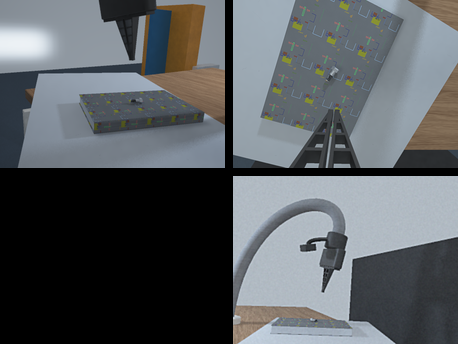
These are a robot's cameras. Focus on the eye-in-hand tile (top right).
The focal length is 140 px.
The distance from the camera to pixel x=383, y=141 is 0.31 m.
The book located at x=322, y=48 has a depth from the camera of 0.22 m.
Of pixel x=438, y=50 and the bolt located at x=332, y=73, the one farther from the camera is pixel x=438, y=50.
The actual distance between pixel x=438, y=50 and the book located at x=322, y=48 is close to 0.22 m.
Relative to the camera, pixel x=381, y=10 sits at a depth of 0.22 m.
Seen from the camera, pixel x=454, y=153 lies further off than pixel x=410, y=54 by about 1.26 m.
